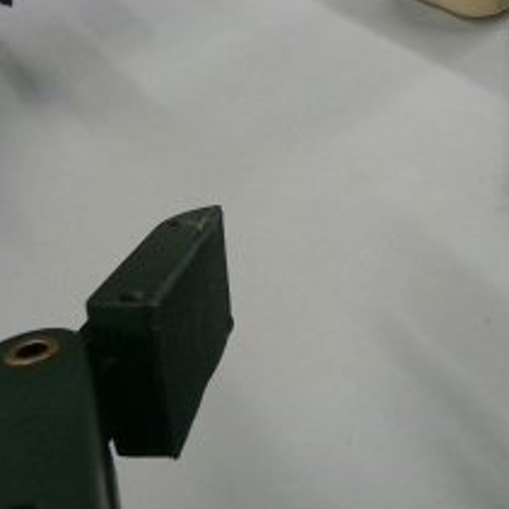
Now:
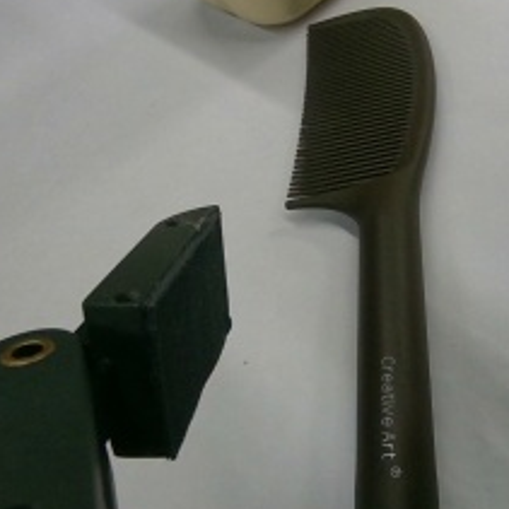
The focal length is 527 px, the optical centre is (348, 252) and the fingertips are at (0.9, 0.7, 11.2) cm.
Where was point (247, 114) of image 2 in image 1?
[458, 98]
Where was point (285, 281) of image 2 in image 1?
out of view
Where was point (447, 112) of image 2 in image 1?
out of view
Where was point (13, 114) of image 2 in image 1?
[219, 85]
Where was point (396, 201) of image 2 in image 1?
out of view
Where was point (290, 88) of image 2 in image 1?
[500, 76]
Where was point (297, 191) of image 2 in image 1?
out of view
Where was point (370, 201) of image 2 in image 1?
out of view
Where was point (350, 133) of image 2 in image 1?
out of view
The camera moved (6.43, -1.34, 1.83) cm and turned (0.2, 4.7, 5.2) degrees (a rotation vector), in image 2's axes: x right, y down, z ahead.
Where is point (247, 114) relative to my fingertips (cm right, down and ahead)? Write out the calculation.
Same point in image 1: (458, 98)
Lens distortion: small
With the camera's turn undone = (458, 98) rotated by (-0.2, -4.7, -5.2) degrees = (399, 95)
Disparity in x = 399 − 247 = 152 px
Pixels from centre = 399 − 348 = 51 px
Depth = (focal length × move right − pixels from centre × move ahead) / disparity = (527 × 6.43 − 51 × 1.83) / 152 = (3388.61 − 93.33) / 152 = 3295.28 / 152 = 21.7 cm
Right of the camera = (x − centre x) × depth / focal length = (247 − 348) × 21.7 / 527 = -4.2 cm
Down from the camera = (y − centre y) × depth / focal length = (114 − 252) × 21.7 / 527 = -5.7 cm
Offset = (right, down, depth) − fingertips = (-4.2, -5.7, 21.7) − (0.9, 0.7, 11.2) = (-5.1, -6.4, 10.5) cm
Between the fingers? no
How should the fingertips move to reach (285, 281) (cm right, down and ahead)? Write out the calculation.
Same point in image 1: out of view, so can't triangulate
Estimated depth ≈ 16.9 cm
Right of the camera = (x − centre x) × depth / focal length = (285 − 348) × 16.9 / 527 = -2.0 cm
Down from the camera = (y − centre y) × depth / focal length = (281 − 252) × 16.9 / 527 = 0.9 cm
Offset = (right, down, depth) − fingertips = (-2.0, 0.9, 16.9) − (0.9, 0.7, 11.2) = (-2.9, 0.2, 5.7) cm
Between the fingers? no
